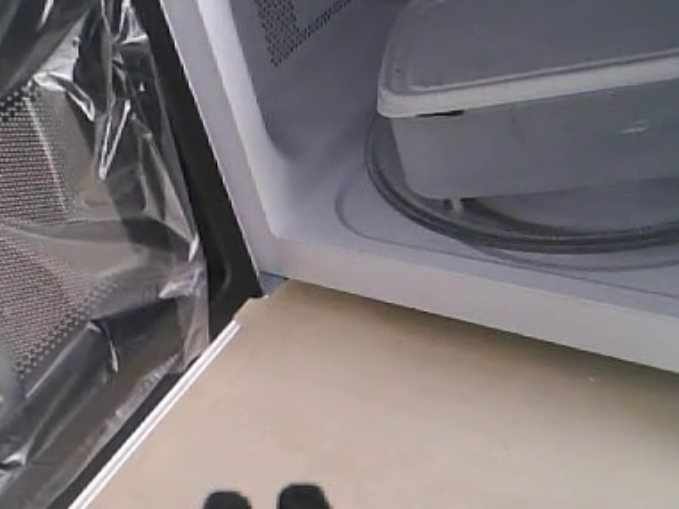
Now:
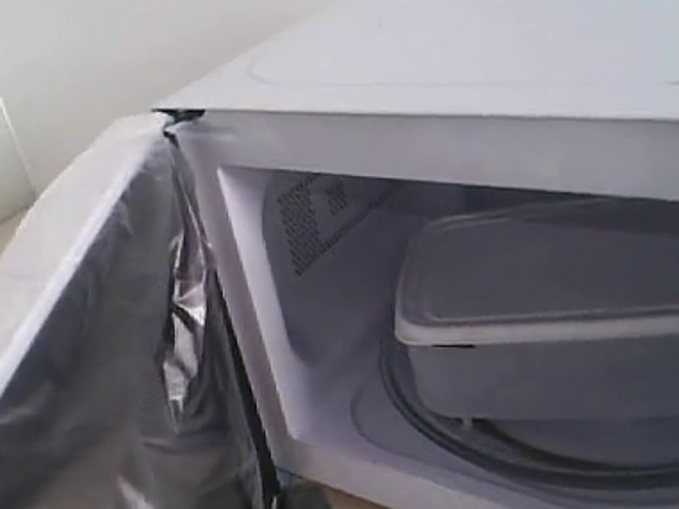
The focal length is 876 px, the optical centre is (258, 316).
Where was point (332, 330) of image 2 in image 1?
[314, 124]
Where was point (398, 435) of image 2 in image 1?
[386, 224]
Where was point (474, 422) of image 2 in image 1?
[465, 202]
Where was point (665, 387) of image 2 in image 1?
[670, 142]
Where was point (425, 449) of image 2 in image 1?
[414, 235]
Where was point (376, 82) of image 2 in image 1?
out of view
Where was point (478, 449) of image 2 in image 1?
[470, 228]
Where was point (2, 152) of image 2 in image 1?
out of view
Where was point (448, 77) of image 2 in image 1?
out of view
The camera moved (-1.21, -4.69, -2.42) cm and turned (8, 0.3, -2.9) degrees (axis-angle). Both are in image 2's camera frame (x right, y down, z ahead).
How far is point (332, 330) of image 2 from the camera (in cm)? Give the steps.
Match in image 1: (314, 124)
Lens distortion: small
Corrected for the turn = (314, 124) rotated by (-8, -0.3, 2.9) degrees = (315, 252)
Parallax in y = 252 - 330 = -78 px
Pixels from centre = 252 - 316 = -64 px
Depth = (focal length * move down - pixels from centre * move ahead) / parallax = (876 * (-4.69) - (-64) * (-2.42)) / (-78) = (-4108.44 - 154.88) / (-78) = -4263.32 / (-78) = 54.7 cm
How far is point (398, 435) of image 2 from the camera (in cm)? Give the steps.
Match in image 1: (386, 224)
Lens distortion: small
Corrected for the turn = (386, 224) rotated by (-8, -0.3, 2.9) degrees = (382, 353)
Parallax in y = 353 - 435 = -82 px
Pixels from centre = 353 - 316 = 37 px
Depth = (focal length * move down - pixels from centre * move ahead) / parallax = (876 * (-4.69) - 37 * (-2.42)) / (-82) = (-4108.44 - (-89.54)) / (-82) = -4018.9 / (-82) = 49.0 cm
